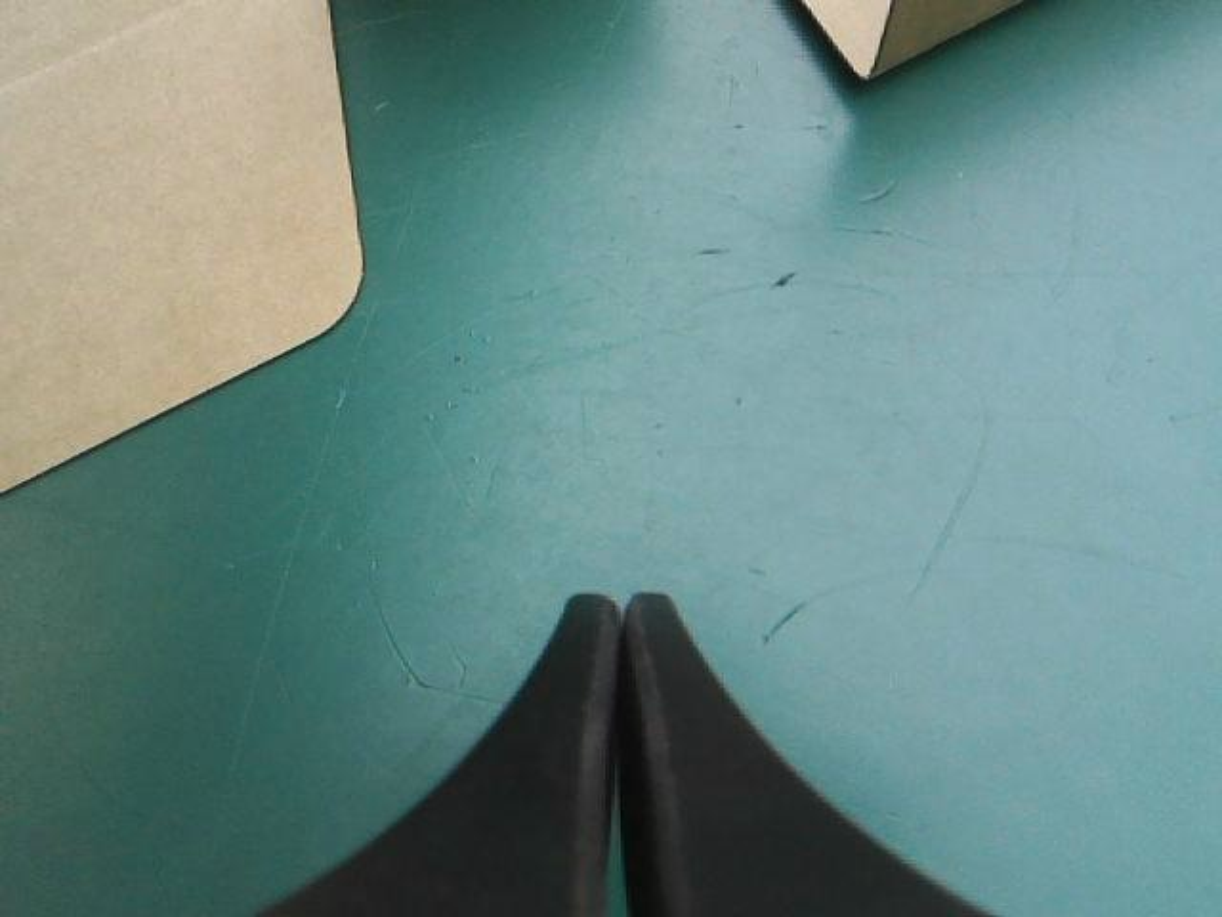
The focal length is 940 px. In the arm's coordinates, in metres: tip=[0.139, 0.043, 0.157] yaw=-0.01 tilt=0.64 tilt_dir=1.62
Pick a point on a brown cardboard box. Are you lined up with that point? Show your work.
Brown cardboard box: at (180, 243)
Where the gripper would land if lowered vertically: (626, 669)
Error right in the picture ≈ -0.108 m
Error up in the picture ≈ 0.096 m
Picture right, in the arm's axes = (cos(yaw), sin(yaw)) = (cos(-0.01), sin(-0.01)) = (1.000, -0.010)
Picture up, in the arm's axes = (-sin(yaw), cos(yaw)) = (0.010, 1.000)
Move = error right × picture right + error up × picture up = -0.108 × (1.000, -0.010) + 0.096 × (0.010, 1.000) = (-0.107, 0.097) m
Target = tip + move = (0.139, 0.043) + (-0.107, 0.097) = (0.032, 0.140) m
Distance to move = √((-0.107)² + 0.097²) = 0.144 m
Lined up (within 0.02 m)? 0.144 ≥ 0.02, so no
